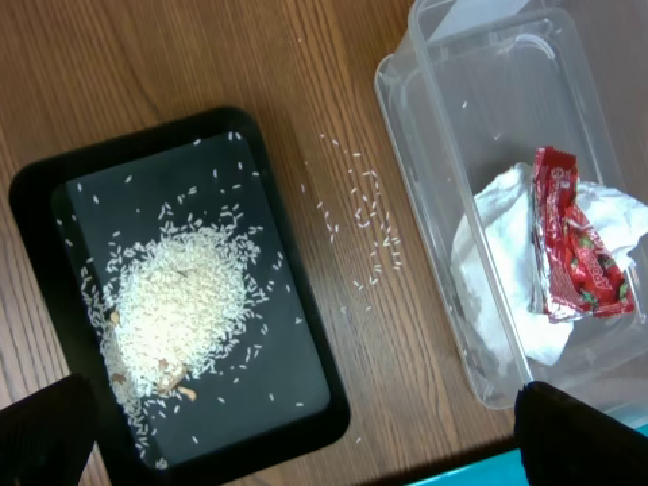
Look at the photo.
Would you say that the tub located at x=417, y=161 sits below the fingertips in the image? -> no
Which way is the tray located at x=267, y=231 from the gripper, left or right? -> left
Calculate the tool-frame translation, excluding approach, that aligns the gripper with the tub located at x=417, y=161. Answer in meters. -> right 0.092 m, down 0.028 m
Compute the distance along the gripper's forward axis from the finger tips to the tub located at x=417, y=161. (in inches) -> 11.7 in
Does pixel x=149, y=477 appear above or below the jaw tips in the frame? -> below
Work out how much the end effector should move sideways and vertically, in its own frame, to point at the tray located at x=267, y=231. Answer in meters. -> left 0.035 m, down 0.079 m
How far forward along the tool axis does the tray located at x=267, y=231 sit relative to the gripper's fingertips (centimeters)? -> 26.2 cm
